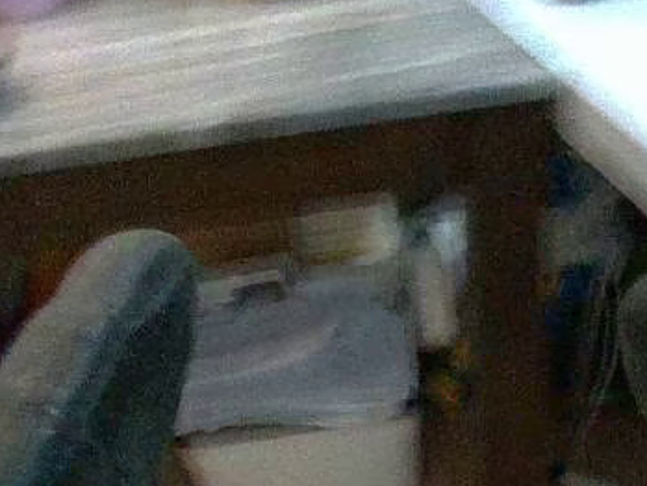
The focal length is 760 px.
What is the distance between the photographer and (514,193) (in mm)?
558

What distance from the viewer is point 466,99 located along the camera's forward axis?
501mm

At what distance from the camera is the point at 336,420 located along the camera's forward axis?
0.942 m

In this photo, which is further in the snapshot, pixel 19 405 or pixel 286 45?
pixel 286 45

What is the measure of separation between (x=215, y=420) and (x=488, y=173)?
0.547 metres

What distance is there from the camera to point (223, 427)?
960 mm

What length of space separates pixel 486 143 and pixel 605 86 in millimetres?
91

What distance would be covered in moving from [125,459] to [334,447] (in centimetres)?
92.6

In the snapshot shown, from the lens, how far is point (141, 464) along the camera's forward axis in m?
0.082

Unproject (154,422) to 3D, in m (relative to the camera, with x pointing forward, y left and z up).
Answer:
(0.086, 0.019, -0.020)

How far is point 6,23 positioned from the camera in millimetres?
945

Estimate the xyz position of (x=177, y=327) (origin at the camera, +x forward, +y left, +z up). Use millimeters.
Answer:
(94, 18, -10)

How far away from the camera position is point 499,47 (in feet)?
1.887

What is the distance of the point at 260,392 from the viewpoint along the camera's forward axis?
0.952 metres

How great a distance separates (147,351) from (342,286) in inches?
39.71

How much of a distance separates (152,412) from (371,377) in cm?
87.4

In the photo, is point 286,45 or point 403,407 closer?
point 286,45

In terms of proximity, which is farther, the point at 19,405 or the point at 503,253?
the point at 503,253

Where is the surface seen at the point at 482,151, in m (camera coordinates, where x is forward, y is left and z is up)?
(0.530, -0.114, 0.065)

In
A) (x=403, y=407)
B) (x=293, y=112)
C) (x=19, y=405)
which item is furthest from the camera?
(x=403, y=407)

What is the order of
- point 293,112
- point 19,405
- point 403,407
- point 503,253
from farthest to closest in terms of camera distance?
point 403,407 > point 503,253 > point 293,112 > point 19,405

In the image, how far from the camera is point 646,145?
15.53 inches

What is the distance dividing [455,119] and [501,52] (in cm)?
8.7
